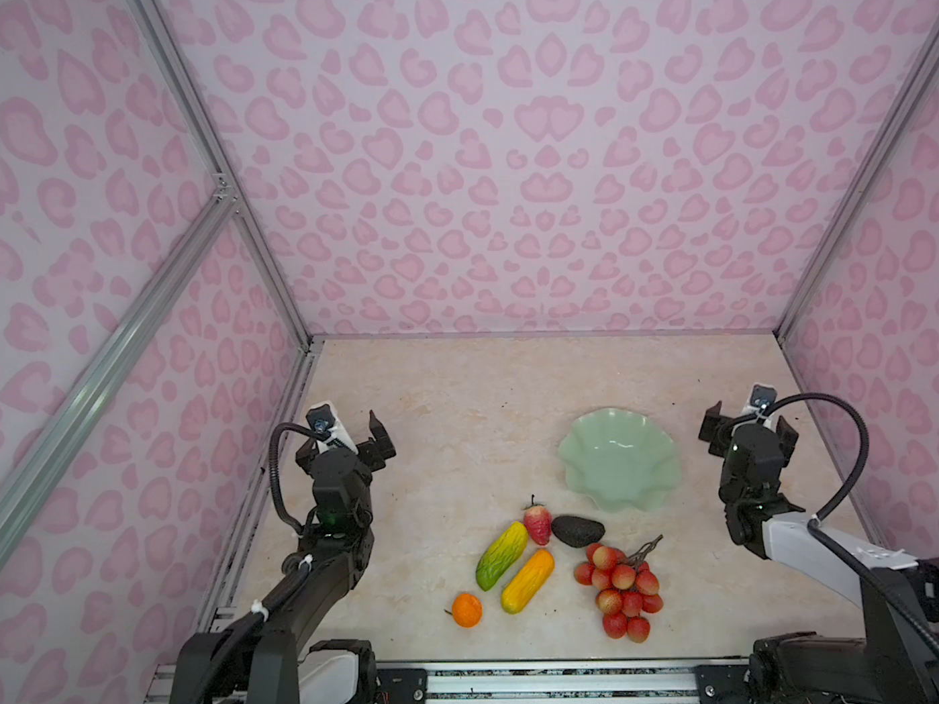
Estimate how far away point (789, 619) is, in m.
0.825
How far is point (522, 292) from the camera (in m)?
1.181
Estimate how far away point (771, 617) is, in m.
0.828
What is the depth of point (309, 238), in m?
1.062
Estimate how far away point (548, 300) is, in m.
1.197
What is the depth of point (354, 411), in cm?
109.9
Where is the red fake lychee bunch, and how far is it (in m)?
(627, 589), 0.792 m
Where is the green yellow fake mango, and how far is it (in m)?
(505, 549), 0.854 m
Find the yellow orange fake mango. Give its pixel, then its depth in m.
(533, 575), 0.832 m
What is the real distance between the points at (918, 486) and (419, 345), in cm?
103.8
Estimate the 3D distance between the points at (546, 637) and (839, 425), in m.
0.772
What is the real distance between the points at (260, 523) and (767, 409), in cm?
90.7
